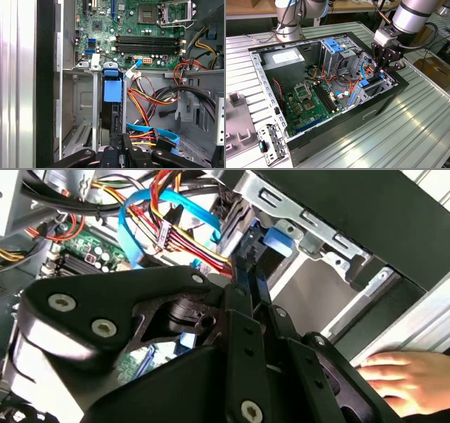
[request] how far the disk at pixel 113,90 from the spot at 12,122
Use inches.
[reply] 12 in
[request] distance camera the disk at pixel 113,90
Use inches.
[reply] 7 in
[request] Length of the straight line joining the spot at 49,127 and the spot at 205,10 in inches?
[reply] 13 in
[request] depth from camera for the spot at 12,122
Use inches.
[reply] 13 in
